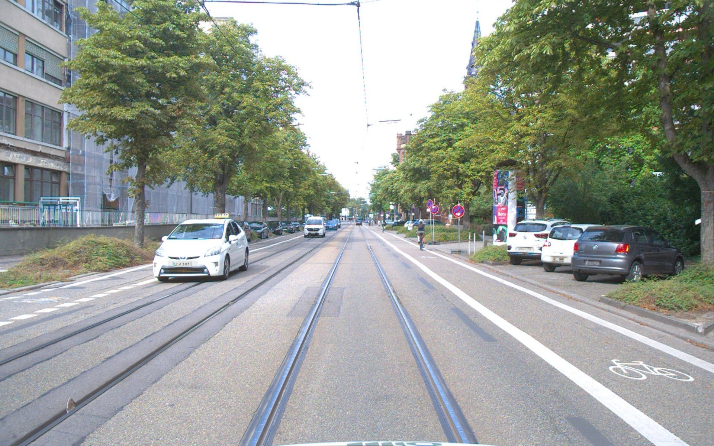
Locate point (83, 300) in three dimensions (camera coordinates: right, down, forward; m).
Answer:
(-5.39, 1.49, 11.60)

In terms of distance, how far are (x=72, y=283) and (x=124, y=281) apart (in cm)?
133

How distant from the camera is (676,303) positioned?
10350 mm

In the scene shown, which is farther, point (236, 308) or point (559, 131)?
point (559, 131)

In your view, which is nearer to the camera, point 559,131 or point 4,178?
point 559,131

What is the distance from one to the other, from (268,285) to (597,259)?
8.36 meters

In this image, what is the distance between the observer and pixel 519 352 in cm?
704

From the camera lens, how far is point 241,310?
32.6ft

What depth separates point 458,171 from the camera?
45277mm

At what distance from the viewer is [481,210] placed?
6215 cm

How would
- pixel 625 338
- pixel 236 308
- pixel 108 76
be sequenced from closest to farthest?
pixel 625 338 < pixel 236 308 < pixel 108 76

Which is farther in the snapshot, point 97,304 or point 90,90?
point 90,90

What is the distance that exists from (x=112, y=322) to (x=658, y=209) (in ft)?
73.3

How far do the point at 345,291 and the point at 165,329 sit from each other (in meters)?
5.28

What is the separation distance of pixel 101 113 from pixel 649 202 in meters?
21.5

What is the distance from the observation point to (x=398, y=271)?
18459 mm

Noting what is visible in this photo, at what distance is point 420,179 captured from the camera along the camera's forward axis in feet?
233

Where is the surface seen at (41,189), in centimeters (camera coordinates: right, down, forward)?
(-2396, -214, 4471)

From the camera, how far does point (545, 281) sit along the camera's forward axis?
1566 centimetres

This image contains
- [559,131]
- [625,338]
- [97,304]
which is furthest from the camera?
[559,131]

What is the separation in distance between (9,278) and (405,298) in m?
10.1

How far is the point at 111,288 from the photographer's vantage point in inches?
542

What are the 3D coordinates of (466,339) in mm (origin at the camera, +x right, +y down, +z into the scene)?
(1346, 1478, 7760)
